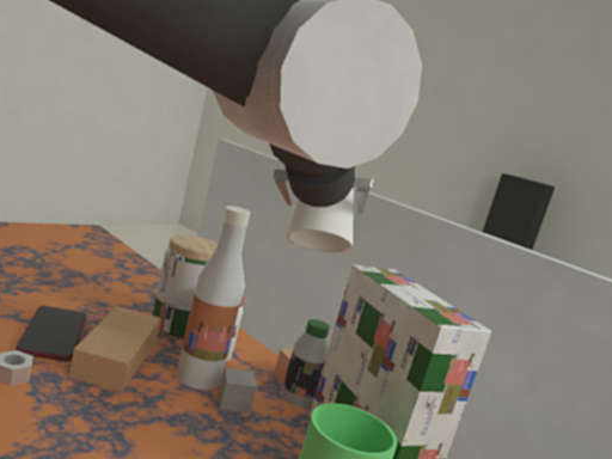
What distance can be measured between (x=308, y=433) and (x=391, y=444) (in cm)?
7.9

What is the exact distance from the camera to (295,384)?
0.761 metres

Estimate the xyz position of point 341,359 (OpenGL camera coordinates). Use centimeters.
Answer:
(4.1, -15.2, -70.1)

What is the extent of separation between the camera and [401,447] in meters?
0.590

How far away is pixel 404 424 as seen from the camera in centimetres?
59.0

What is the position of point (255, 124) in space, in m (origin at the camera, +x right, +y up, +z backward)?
(-0.034, 0.071, -0.398)

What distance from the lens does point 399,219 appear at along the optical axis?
1.105 metres

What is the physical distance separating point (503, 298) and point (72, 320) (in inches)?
25.94

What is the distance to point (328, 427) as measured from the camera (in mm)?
600

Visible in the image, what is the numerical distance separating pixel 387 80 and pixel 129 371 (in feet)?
1.601

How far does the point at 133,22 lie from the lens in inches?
13.69

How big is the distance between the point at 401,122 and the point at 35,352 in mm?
545

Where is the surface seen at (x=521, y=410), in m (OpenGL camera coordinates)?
(0.329, -0.278, -0.943)

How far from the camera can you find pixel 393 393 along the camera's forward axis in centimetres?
61.0

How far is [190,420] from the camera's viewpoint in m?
0.666

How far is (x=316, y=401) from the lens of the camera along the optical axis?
73.7 cm
